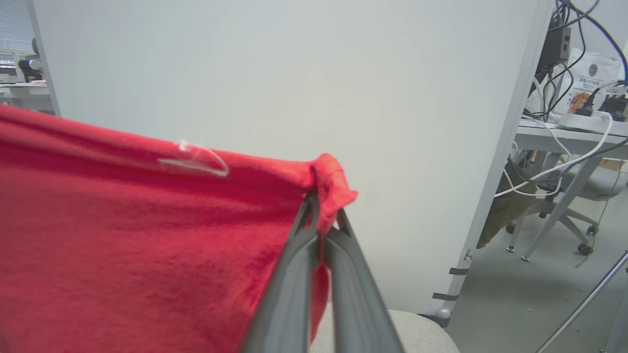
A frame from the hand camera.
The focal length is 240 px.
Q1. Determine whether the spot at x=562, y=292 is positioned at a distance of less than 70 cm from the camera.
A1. No.

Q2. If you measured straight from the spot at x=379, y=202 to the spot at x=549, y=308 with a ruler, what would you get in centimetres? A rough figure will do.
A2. 124 cm.

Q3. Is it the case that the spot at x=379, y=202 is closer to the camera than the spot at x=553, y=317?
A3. Yes.

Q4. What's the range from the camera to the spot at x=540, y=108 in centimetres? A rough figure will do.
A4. 61 cm.

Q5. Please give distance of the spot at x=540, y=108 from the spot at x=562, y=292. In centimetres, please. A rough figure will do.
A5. 120 cm.

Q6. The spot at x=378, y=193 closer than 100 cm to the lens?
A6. Yes.

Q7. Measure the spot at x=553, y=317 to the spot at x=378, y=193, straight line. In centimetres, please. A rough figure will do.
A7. 123 cm.

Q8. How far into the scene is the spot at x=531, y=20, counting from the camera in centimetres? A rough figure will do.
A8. 40 cm.

